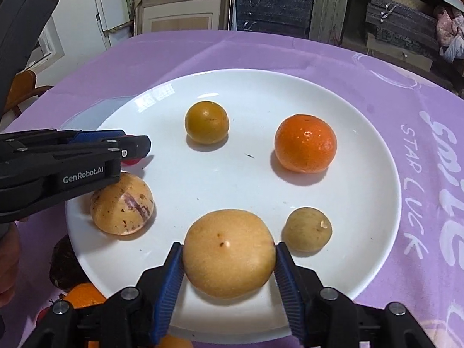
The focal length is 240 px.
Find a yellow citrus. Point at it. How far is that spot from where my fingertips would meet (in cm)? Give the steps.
Where the fingertips would meet: pixel (230, 255), depth: about 12.9 cm
Yellow citrus: pixel (207, 122), depth: about 18.7 cm
Ahead = object depth - fingertip depth = 18.7 - 12.9 = 5.8 cm
Right of the fingertips: about -1.8 cm
Down from the fingertips: about -9.1 cm
Straight-line distance = sqrt(ahead^2 + right^2 + down^2) = sqrt(5.8^2 + (-1.8)^2 + (-9.1)^2) = 10.9 cm
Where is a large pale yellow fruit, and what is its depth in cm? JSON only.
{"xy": [228, 258], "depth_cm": 10.3}
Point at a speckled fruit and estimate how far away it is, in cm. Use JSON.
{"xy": [122, 202], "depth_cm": 13.6}
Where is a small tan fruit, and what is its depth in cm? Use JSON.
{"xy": [306, 229], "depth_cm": 13.1}
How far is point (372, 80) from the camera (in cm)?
30.8
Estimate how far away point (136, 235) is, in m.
0.157
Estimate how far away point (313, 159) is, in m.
0.156
